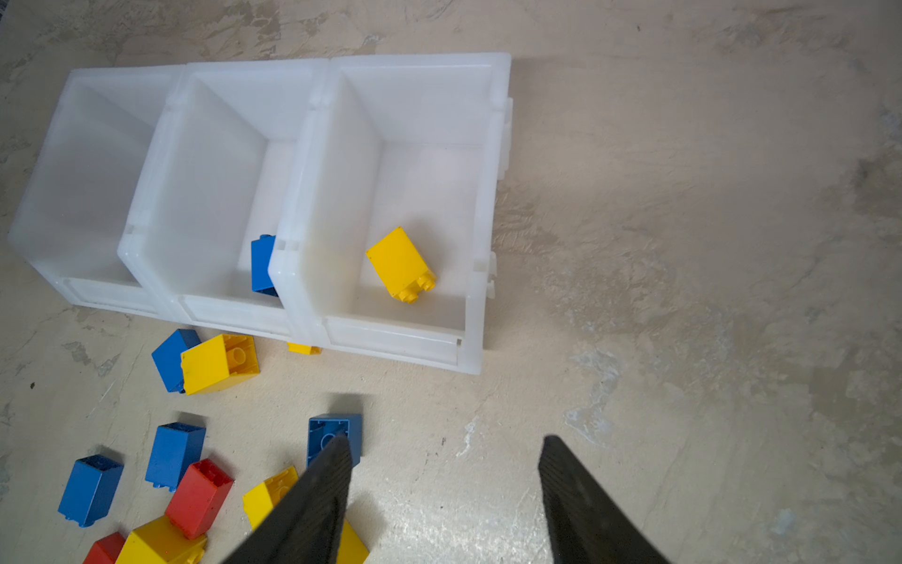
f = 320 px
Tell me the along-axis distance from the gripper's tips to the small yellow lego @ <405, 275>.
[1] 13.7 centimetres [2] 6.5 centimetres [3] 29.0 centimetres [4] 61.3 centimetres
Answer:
1
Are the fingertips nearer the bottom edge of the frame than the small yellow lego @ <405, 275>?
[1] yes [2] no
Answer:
1
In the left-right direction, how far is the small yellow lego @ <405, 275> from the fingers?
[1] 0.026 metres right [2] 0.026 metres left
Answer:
2
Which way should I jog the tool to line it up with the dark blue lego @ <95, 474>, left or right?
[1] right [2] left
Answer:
2
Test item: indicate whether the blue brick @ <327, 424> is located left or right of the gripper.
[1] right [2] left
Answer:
2
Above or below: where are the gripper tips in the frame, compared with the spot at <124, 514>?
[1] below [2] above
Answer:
2
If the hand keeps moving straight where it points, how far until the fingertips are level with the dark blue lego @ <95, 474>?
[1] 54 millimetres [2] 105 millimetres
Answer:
2
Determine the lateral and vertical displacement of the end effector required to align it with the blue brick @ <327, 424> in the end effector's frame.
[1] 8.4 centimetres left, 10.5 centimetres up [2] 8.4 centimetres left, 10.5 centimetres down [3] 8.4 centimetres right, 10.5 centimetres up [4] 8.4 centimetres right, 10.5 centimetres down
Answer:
2
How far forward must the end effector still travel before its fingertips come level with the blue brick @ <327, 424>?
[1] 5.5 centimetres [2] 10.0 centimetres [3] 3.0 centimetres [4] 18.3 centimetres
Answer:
2
